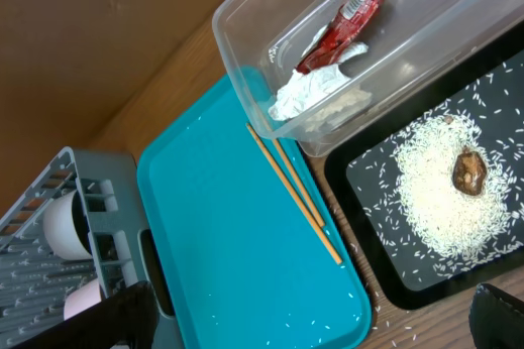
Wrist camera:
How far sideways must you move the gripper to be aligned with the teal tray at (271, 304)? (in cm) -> Estimate: 5.6 cm left.
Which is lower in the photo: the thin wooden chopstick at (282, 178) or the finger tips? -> In the photo, the finger tips appear lower than the thin wooden chopstick at (282, 178).
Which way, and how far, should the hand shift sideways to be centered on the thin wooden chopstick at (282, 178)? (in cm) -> About 4.2 cm left.
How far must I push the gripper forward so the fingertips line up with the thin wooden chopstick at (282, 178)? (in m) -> Roughly 0.329 m ahead of the tips.
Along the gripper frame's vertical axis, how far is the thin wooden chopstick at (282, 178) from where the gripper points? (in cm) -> It's 10.9 cm down in the gripper's frame.
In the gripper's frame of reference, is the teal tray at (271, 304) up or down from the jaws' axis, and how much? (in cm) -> The gripper should go 25.9 cm down.
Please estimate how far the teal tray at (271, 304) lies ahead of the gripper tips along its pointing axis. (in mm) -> It's 255 mm.
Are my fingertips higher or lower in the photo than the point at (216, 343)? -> The fingertips are higher in the photo.
